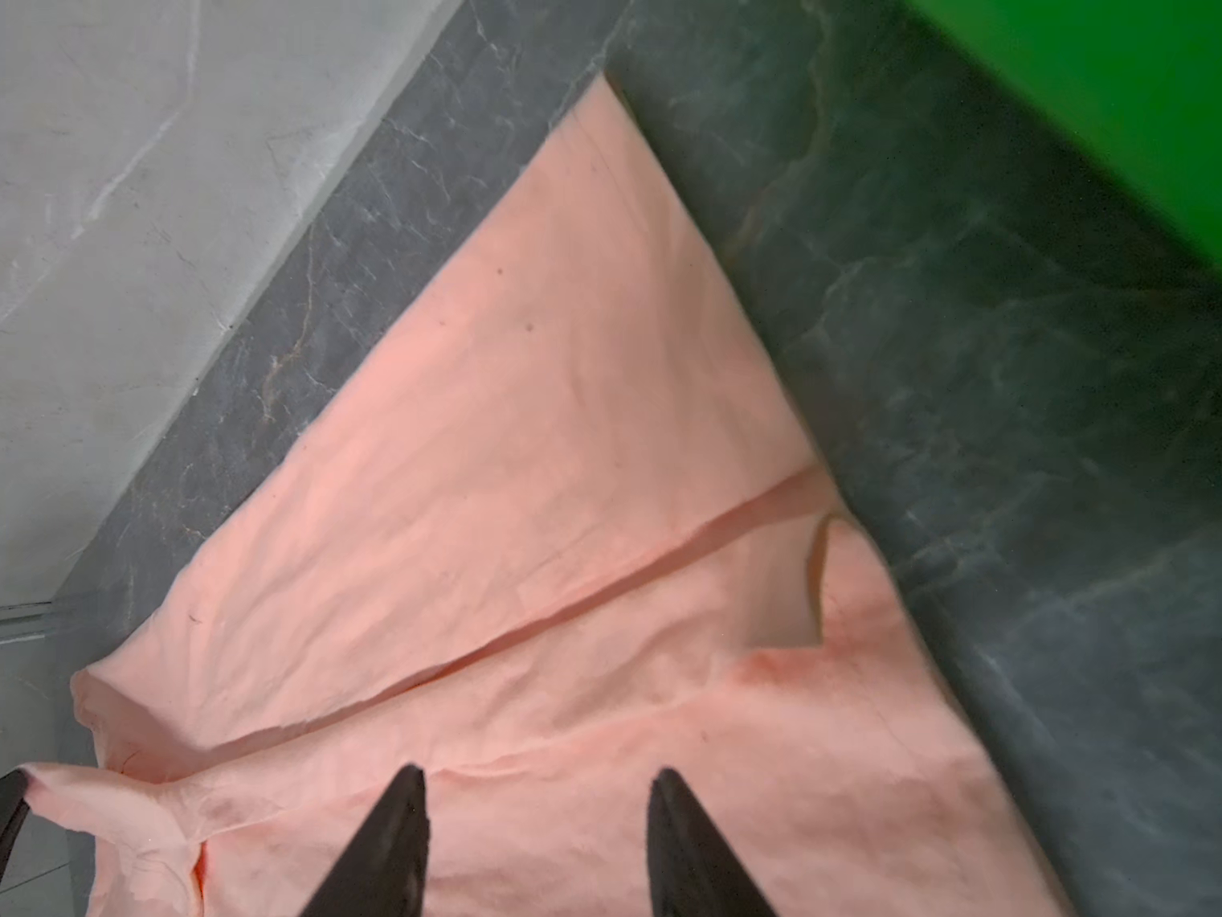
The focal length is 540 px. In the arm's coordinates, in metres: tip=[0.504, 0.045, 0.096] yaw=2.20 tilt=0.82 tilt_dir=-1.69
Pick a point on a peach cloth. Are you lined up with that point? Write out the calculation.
Peach cloth: pixel (547, 580)
Going straight down, the gripper lands at: (696, 684)
Gap right in the image ≈ -0.057 m
Gap up in the image ≈ 0.023 m
Image right, in the arm's axes = (cos(yaw), sin(yaw)) = (cos(2.20), sin(2.20)) = (-0.589, 0.808)
Image up, in the arm's axes = (-sin(yaw), cos(yaw)) = (-0.808, -0.589)
Move = gap right × image right + gap up × image up = -0.057 × (-0.589, 0.808) + 0.023 × (-0.808, -0.589) = (0.015, -0.060) m
New position = tip + move = (0.504, 0.045) + (0.015, -0.060) = (0.519, -0.015) m
Length of the move = √(0.015² + (-0.060)²) = 0.062 m
Lined up (within 0.02 m)? 0.062 ≥ 0.02, so no
